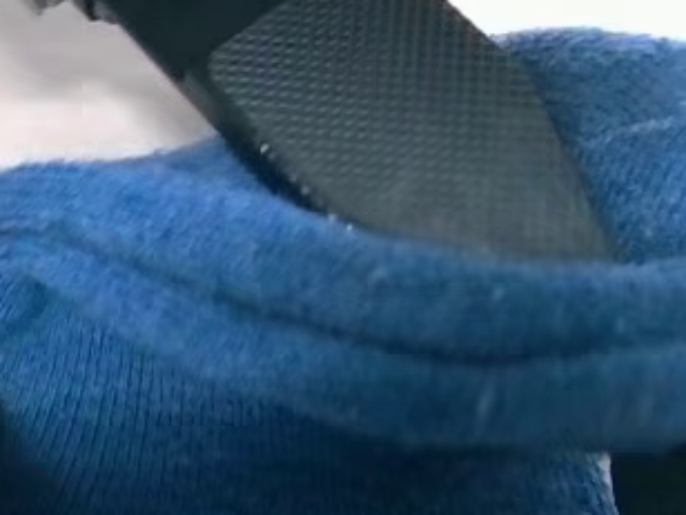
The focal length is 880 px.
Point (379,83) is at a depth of 4.2 inches.
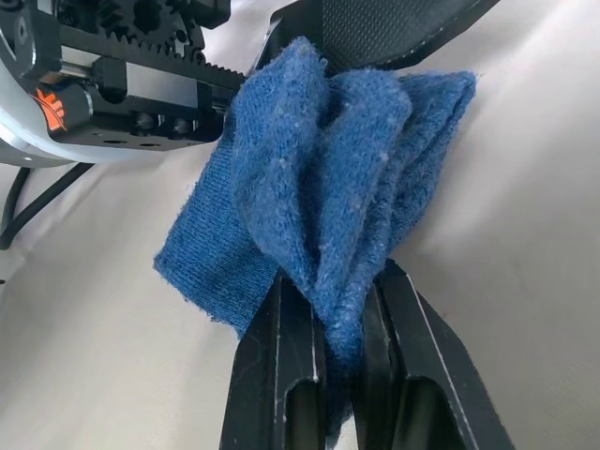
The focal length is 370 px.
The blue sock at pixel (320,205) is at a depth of 2.8 inches.
